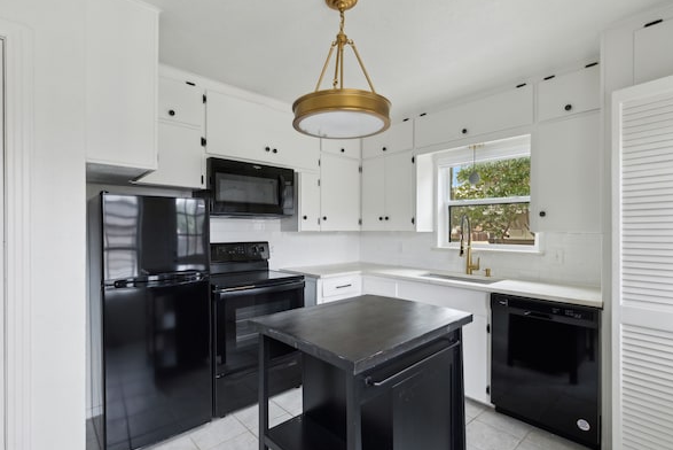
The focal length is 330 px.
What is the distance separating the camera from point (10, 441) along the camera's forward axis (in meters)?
1.35

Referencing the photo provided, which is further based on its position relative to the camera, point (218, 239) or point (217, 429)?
point (218, 239)

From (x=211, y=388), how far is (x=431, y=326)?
1.72 meters

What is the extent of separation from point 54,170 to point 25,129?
0.19 metres

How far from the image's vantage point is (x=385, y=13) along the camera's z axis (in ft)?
6.04

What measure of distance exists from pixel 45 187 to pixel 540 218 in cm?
302

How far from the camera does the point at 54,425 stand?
56.4 inches

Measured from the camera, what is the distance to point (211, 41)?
83.8 inches

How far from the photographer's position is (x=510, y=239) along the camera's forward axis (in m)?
3.08

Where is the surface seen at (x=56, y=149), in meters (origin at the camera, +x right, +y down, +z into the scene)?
(-1.24, -0.33, 1.44)

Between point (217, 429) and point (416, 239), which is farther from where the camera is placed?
point (416, 239)

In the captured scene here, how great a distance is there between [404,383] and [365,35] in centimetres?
194

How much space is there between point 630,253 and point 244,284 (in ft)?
7.87

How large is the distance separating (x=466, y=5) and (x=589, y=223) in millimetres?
1650

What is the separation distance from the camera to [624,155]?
6.14 ft

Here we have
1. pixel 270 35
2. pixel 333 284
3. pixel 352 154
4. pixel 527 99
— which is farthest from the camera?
pixel 352 154

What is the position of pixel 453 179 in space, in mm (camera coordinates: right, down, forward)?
(1222, -472, 3506)

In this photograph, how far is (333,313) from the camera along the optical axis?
1651mm

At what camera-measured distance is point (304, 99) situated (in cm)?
129

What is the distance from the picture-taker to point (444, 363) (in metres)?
1.52

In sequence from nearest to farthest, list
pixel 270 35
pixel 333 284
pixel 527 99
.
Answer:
pixel 270 35
pixel 527 99
pixel 333 284

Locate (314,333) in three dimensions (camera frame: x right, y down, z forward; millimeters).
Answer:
(-89, 437, 1328)

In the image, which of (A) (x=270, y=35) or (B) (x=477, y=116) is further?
(B) (x=477, y=116)
